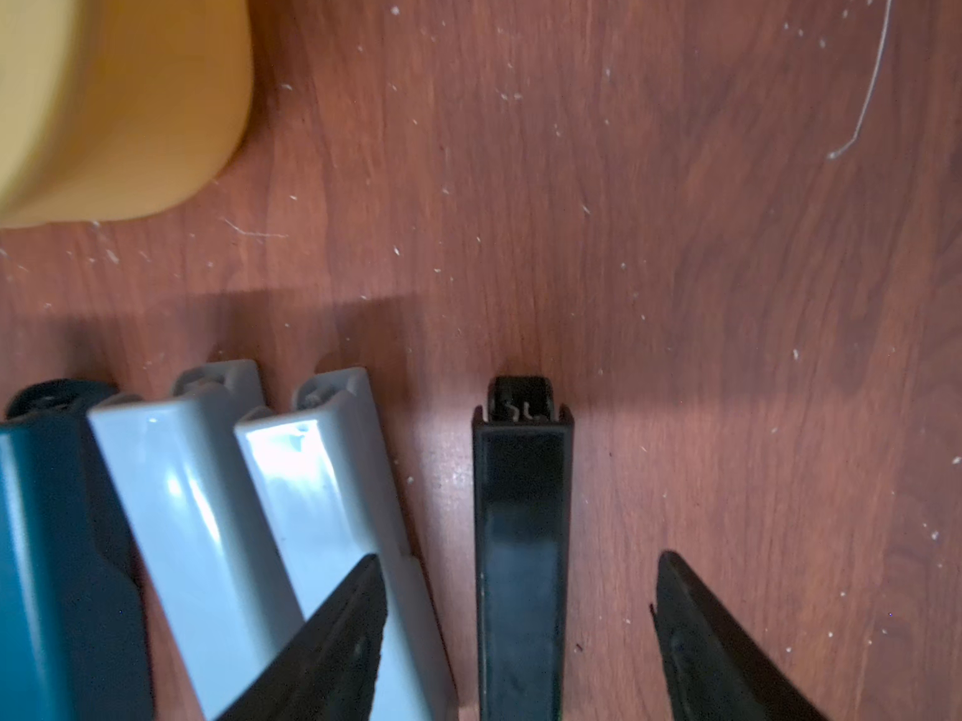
the shallow yellow plastic tub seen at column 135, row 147 sideways correction:
left: 7.6 cm
the shallow yellow plastic tub ahead of fingertips along the tool axis:
2.4 cm
Wrist-cam up/down from the gripper's centerline toward the shallow yellow plastic tub:
up
